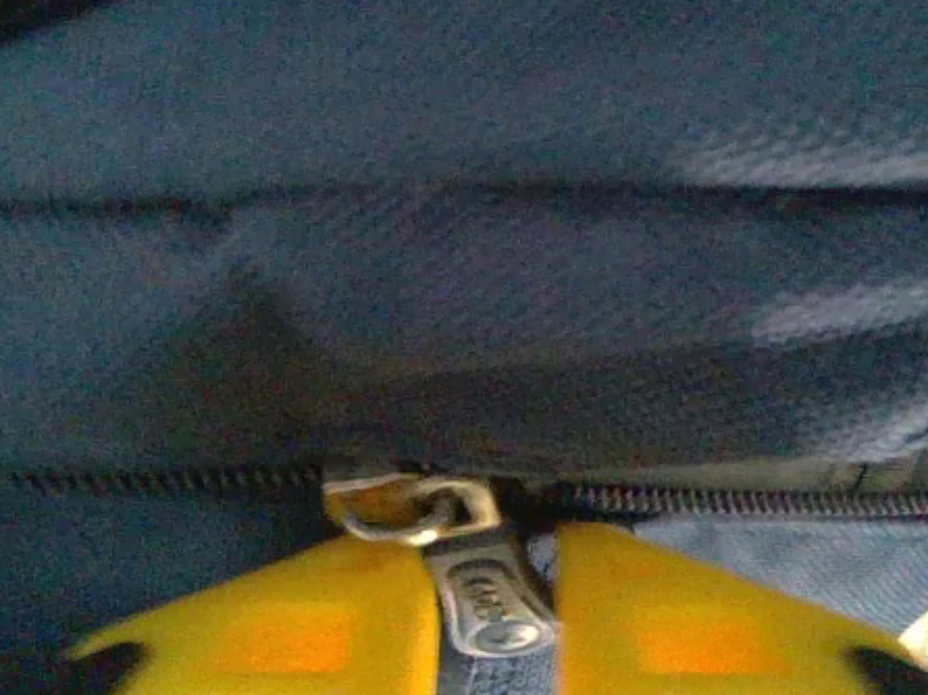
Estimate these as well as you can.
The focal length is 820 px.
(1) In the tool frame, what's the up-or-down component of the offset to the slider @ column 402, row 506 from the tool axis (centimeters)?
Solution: up by 0.8 cm
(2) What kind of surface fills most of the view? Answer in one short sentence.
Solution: Most of the view is dark bluish fabric with folds or seams running across it.
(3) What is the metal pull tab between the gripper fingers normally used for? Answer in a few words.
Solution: Opening and closing a zipper.
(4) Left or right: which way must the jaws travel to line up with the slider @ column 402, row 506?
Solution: left
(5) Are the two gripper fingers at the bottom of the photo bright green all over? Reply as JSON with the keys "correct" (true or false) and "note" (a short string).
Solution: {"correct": false, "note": "The gripper fingers are yellow with orange patches, not green."}
